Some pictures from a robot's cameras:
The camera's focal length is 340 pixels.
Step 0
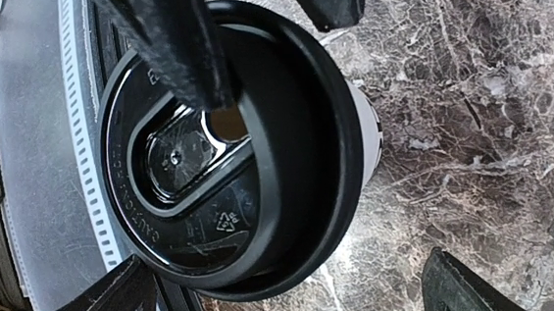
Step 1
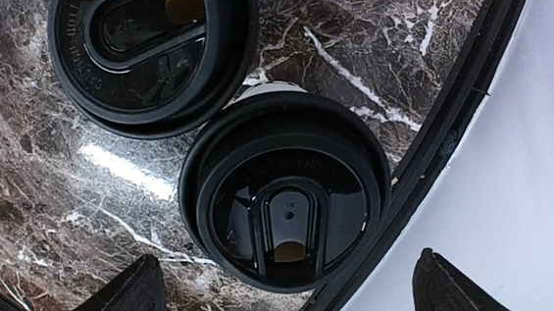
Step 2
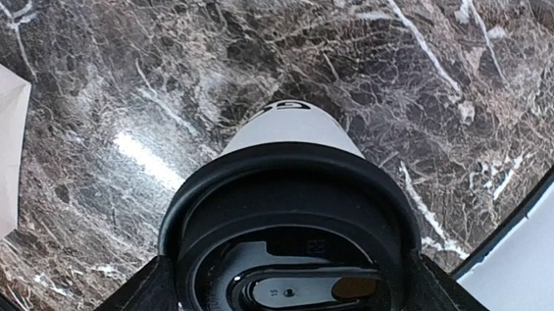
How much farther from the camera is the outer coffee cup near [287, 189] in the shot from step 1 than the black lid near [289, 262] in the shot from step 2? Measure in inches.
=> 1.4 inches
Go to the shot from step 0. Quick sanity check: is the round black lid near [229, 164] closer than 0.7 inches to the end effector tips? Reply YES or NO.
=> NO
